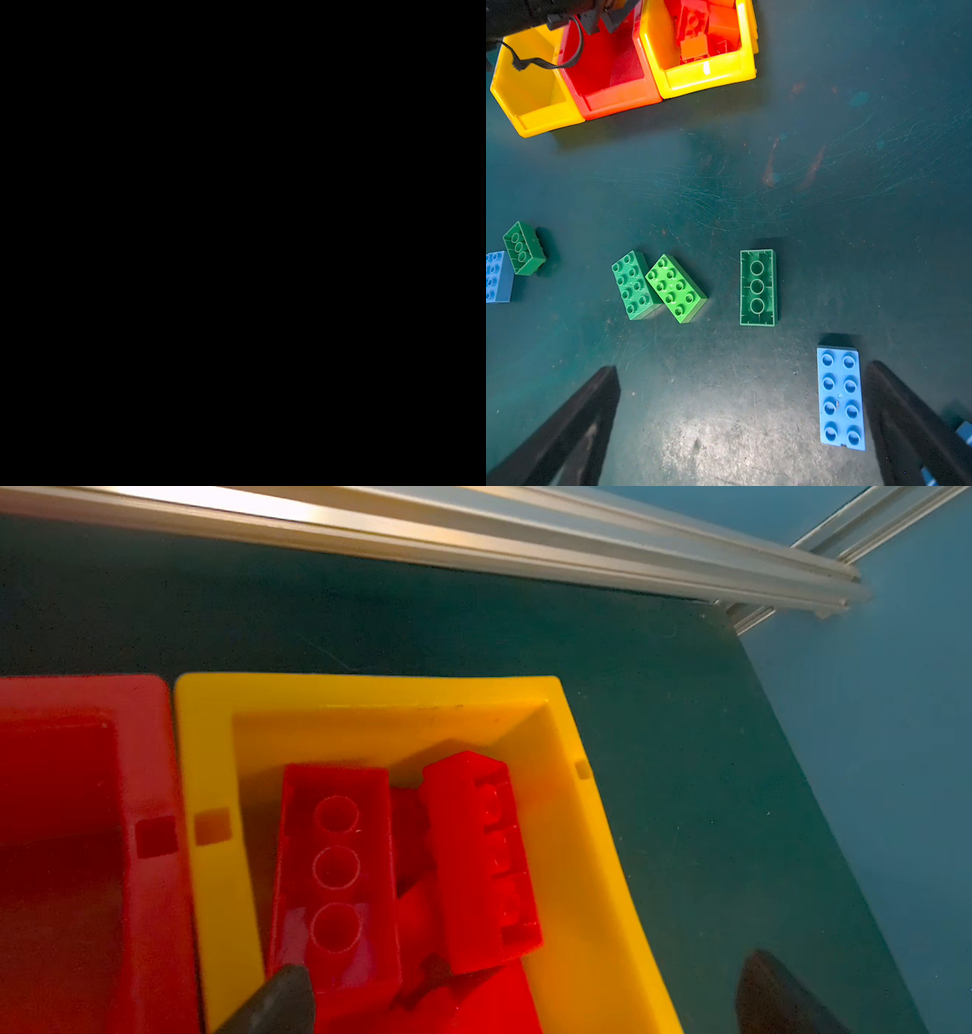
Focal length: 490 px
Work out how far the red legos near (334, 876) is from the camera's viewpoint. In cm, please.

approx. 14 centimeters

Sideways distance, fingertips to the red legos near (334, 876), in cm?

5 centimeters left

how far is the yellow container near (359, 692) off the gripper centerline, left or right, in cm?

4 centimeters left

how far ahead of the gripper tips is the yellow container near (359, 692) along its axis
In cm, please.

approx. 6 centimeters

